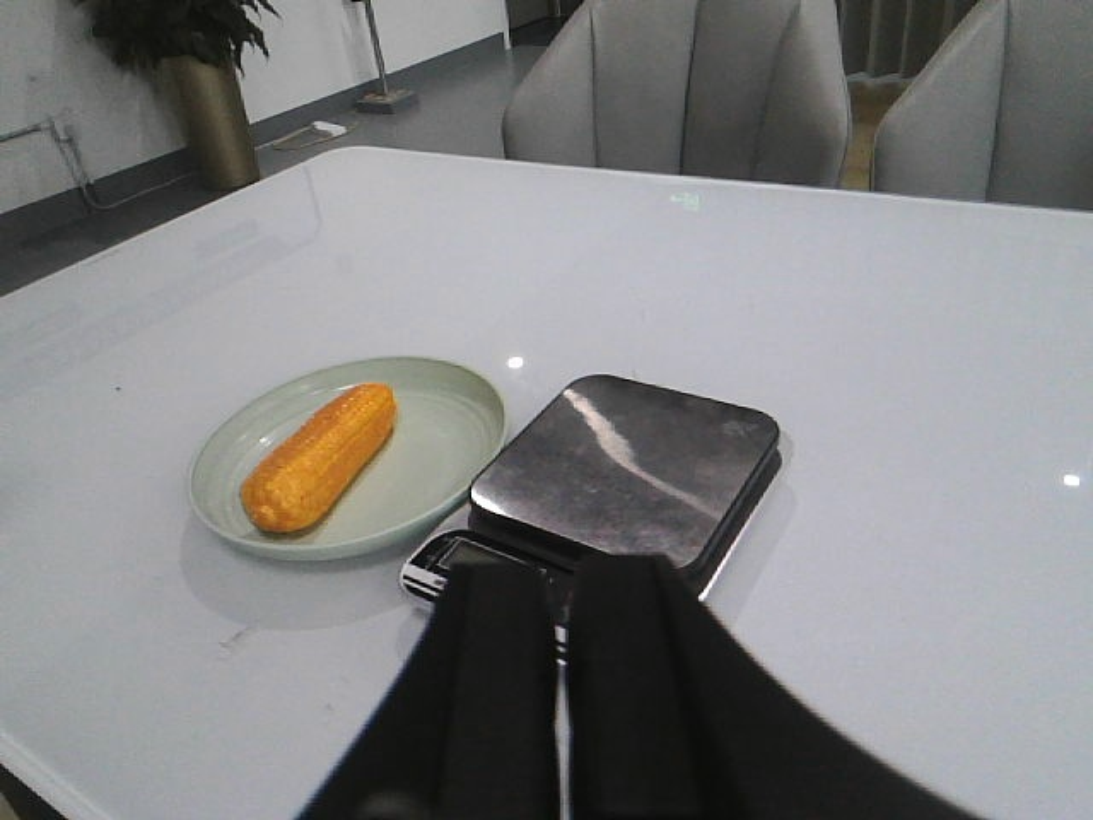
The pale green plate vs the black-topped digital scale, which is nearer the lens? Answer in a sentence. It's the black-topped digital scale.
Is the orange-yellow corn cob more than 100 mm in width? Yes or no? no
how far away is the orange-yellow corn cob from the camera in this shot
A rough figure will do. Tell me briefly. 493 mm from the camera.
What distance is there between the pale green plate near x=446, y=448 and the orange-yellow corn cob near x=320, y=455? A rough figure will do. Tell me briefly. Roughly 84 mm.
